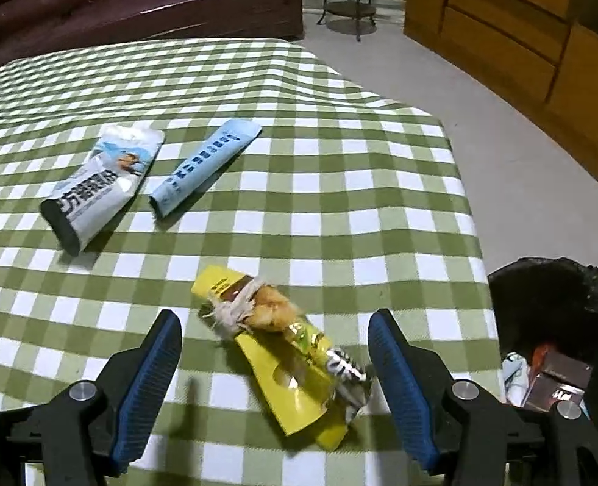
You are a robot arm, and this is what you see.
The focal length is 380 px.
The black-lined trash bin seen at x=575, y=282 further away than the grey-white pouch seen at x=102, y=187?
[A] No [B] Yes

B

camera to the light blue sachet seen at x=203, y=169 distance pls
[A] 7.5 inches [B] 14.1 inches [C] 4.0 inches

A

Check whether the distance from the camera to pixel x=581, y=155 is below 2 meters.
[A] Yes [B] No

A

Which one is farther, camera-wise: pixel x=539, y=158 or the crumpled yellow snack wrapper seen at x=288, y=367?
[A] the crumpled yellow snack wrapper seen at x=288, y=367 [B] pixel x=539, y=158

B

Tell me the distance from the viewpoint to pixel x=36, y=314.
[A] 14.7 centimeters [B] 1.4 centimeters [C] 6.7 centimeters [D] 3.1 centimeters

A

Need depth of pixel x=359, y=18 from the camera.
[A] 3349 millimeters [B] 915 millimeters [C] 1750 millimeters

C

